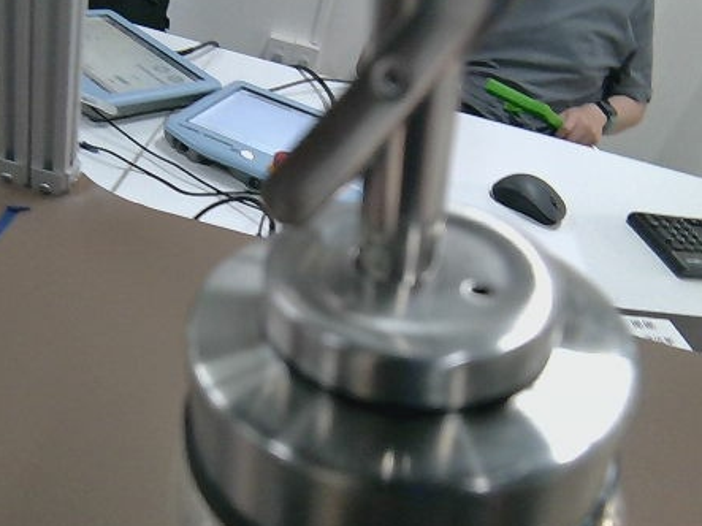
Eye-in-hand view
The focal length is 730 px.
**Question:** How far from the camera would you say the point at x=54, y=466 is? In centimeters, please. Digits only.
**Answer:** 40.1

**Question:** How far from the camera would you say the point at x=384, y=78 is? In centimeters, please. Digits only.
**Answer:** 15.5

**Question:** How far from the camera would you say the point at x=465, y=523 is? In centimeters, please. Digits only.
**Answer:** 16.4

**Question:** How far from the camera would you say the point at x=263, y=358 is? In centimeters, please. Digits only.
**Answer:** 18.2

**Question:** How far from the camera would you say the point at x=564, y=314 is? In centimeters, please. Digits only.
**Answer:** 19.6

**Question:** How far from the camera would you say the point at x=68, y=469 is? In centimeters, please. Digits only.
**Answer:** 40.2

